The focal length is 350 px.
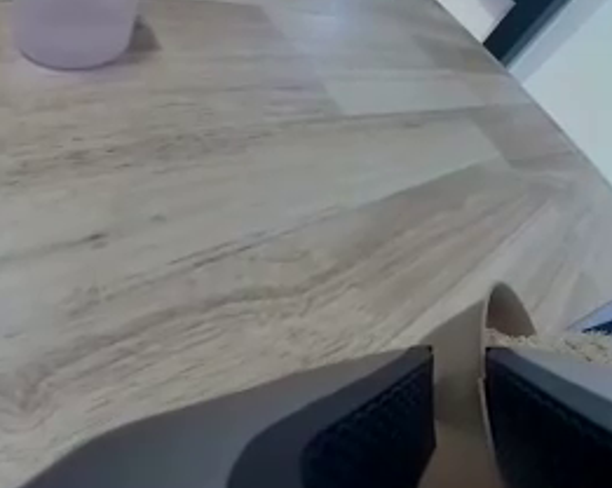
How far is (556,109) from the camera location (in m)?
0.760

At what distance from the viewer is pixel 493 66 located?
0.541 m

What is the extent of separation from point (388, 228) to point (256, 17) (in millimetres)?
232

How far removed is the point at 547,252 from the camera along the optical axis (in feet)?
0.919

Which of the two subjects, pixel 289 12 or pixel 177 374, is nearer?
pixel 177 374

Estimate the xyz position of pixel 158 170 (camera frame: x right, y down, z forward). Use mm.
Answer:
(-78, -35, 192)

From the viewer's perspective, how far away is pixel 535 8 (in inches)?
24.99

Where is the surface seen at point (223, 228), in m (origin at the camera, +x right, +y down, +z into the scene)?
(-0.041, -0.007, 0.189)

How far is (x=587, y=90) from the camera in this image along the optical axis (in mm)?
671

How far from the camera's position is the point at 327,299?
7.39 inches

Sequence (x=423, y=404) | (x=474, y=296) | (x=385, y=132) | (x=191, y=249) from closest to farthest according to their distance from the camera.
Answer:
(x=423, y=404), (x=191, y=249), (x=474, y=296), (x=385, y=132)

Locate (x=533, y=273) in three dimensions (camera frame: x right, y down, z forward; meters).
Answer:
(0.183, 0.031, 0.255)

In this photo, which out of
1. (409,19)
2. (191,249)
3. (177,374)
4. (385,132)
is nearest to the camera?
(177,374)

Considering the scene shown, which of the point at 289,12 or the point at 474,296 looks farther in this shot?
the point at 289,12

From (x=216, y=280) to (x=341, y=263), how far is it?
0.214ft

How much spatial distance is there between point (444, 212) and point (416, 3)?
51.7 centimetres

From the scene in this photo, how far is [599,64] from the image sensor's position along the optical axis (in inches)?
24.38

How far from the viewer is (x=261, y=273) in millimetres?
184

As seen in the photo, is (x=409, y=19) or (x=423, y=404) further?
(x=409, y=19)

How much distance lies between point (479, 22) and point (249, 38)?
0.903 m

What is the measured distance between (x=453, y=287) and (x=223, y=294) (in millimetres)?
138

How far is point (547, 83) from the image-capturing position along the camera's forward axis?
0.753 meters

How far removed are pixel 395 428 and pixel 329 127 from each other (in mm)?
216
